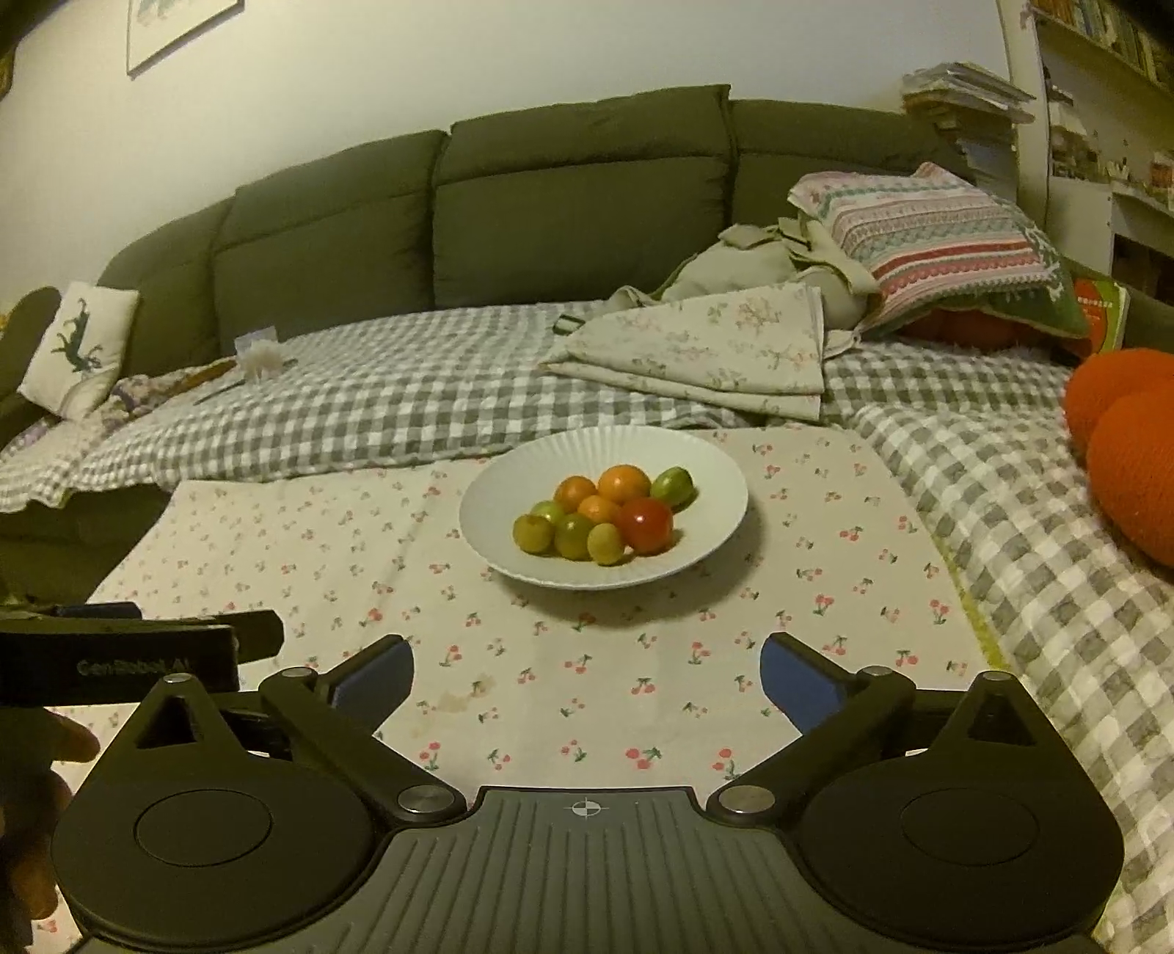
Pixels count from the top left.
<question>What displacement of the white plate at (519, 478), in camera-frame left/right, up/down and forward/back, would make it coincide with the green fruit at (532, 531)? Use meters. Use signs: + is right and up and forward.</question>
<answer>(0.018, -0.040, -0.076)</answer>
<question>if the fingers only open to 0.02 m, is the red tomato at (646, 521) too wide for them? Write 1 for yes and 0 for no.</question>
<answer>1</answer>
